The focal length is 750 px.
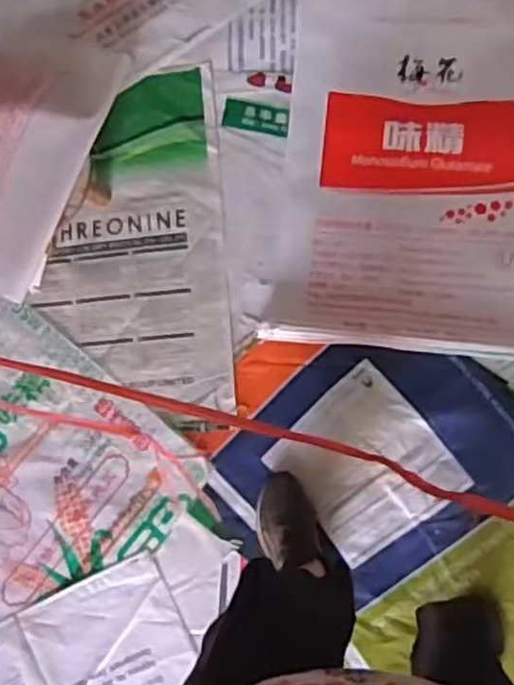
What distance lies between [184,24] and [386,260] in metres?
0.63

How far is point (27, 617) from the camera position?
4.719ft

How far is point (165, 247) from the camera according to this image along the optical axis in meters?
1.49

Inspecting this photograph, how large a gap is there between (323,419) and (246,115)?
24.54 inches

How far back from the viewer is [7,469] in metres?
1.48

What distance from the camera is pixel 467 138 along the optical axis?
4.721ft

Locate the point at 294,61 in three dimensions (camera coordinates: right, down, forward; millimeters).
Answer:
(74, -556, 1483)

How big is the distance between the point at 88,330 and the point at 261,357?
349mm

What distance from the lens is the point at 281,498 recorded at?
137.4cm

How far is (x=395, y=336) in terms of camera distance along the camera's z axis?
138.4cm

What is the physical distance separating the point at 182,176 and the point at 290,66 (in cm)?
30.3

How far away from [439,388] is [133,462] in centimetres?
60.3

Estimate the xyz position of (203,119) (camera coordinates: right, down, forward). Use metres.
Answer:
(-0.108, -0.447, 1.497)

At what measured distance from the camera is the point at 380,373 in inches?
55.74

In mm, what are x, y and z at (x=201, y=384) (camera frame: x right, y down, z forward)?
(-108, 81, 1446)

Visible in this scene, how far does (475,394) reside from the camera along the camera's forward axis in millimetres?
1411

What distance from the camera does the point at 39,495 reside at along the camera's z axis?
1.48 meters

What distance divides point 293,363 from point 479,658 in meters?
0.68
